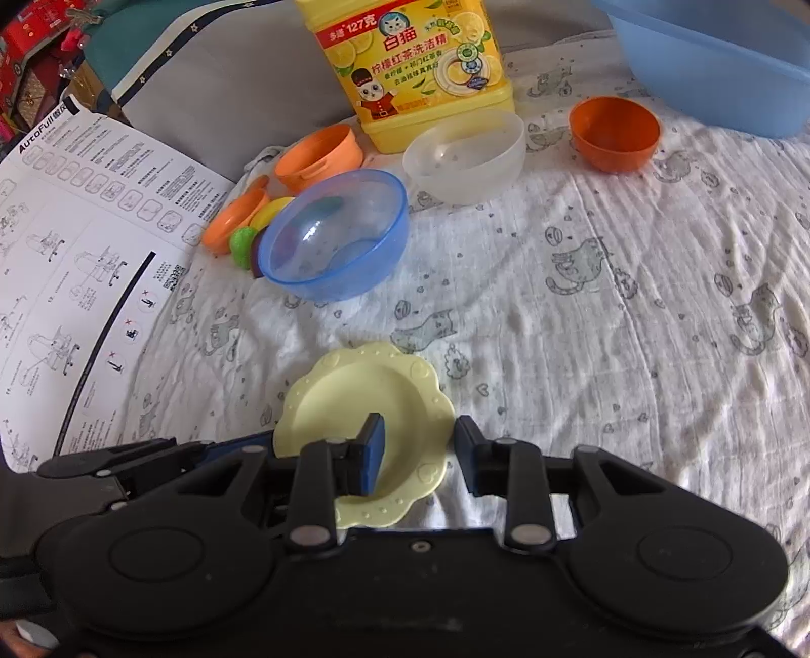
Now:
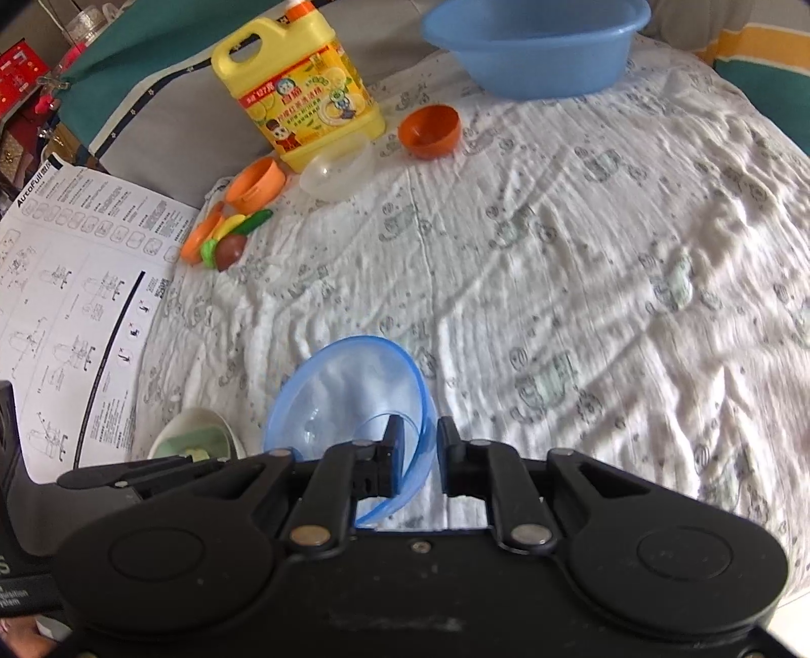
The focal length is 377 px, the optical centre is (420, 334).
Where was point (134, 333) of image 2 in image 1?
[132, 334]
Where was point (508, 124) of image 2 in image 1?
[702, 150]
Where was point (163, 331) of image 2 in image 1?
[166, 344]
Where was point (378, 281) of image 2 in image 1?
[557, 366]
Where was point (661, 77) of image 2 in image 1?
out of view
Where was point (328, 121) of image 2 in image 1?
[447, 86]
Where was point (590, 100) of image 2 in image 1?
[787, 148]
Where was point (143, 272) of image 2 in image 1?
[153, 253]
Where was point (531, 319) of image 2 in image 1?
[791, 480]
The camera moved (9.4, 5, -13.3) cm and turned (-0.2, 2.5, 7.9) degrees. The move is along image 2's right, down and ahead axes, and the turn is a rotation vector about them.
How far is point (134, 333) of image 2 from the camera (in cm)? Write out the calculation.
Same point in image 1: (132, 334)
Lens distortion: too large to triangulate
Estimated depth ≈ 48.7 cm
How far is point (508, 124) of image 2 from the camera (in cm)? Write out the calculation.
Same point in image 1: (702, 150)
Lens distortion: too large to triangulate
Estimated depth ≈ 34.3 cm
